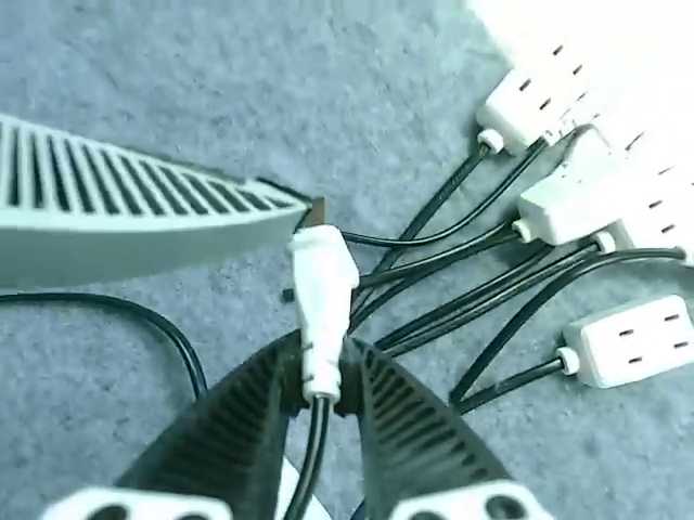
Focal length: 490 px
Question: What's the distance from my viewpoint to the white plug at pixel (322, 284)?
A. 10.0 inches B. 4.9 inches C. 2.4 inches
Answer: B

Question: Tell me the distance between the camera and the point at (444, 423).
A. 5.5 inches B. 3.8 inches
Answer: B

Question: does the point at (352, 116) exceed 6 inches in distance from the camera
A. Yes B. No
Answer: A

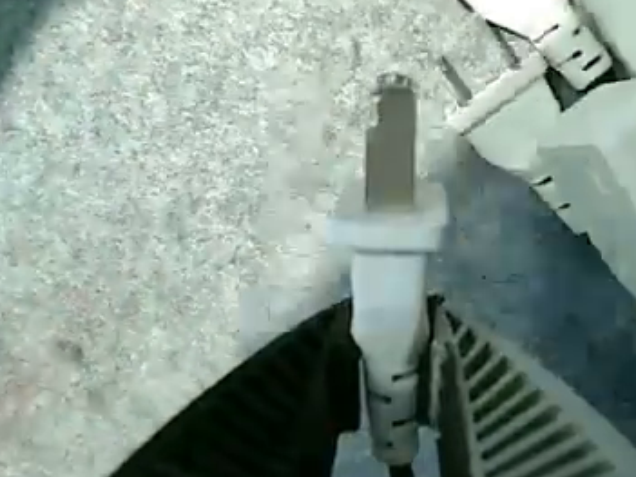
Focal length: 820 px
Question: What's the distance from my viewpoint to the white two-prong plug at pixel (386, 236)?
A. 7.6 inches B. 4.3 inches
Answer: B

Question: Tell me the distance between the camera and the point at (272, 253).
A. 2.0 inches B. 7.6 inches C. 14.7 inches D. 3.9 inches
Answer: B

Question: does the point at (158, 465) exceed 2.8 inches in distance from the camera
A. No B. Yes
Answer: B

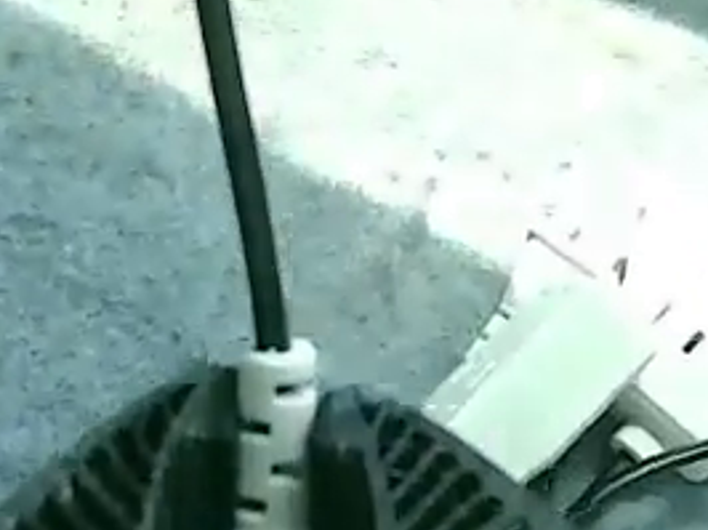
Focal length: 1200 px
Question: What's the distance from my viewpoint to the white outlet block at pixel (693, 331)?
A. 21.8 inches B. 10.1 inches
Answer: B

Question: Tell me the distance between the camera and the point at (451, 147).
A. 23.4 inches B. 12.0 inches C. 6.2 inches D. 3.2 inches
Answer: B

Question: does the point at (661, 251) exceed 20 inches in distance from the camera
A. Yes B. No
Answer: B

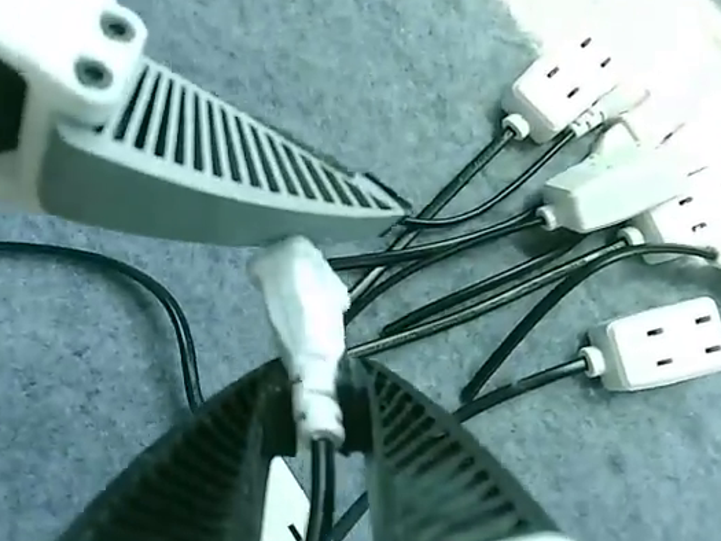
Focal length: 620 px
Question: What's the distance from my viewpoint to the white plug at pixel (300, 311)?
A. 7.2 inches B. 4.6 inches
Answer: B

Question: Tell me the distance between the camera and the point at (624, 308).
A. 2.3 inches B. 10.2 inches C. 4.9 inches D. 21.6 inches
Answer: B

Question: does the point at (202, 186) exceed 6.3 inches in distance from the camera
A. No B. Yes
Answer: A

